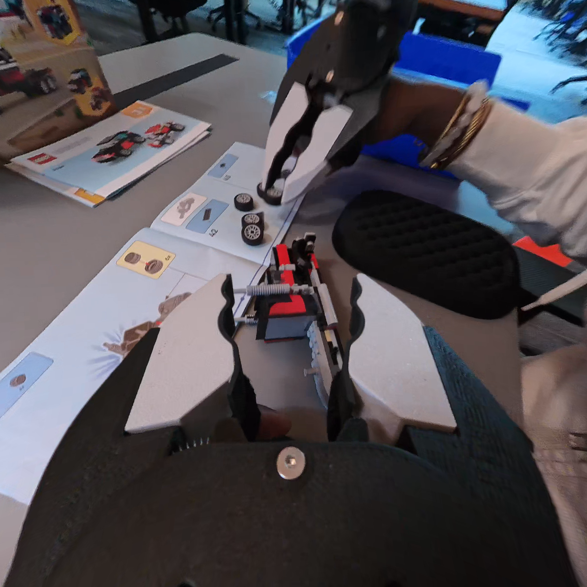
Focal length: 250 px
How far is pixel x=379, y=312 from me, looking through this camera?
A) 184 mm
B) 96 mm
B) 96 mm
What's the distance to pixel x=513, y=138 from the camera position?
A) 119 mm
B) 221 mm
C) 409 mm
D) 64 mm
B) 221 mm
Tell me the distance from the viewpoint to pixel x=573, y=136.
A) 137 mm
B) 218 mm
B) 218 mm
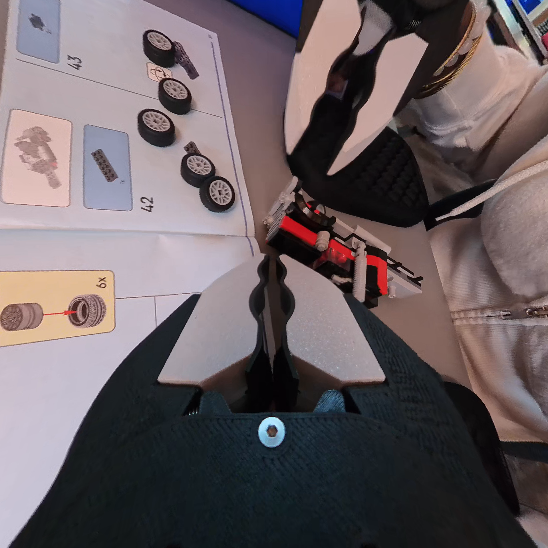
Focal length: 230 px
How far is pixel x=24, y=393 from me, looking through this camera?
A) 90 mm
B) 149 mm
A) 90 mm
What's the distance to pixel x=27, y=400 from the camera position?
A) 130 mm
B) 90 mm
B) 90 mm
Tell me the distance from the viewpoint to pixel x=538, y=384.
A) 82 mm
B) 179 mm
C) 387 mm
B) 179 mm
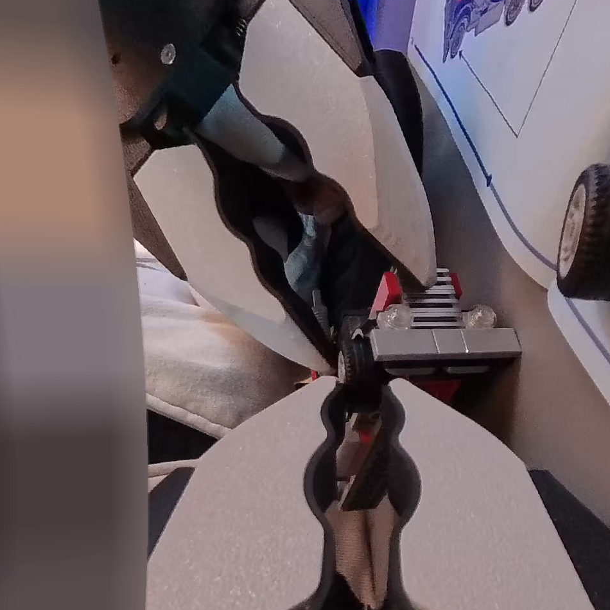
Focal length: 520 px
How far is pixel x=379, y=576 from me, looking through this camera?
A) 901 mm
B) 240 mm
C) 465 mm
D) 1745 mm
B) 240 mm
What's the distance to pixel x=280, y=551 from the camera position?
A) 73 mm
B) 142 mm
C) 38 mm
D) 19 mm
A) 73 mm
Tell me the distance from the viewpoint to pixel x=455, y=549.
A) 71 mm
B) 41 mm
A) 71 mm
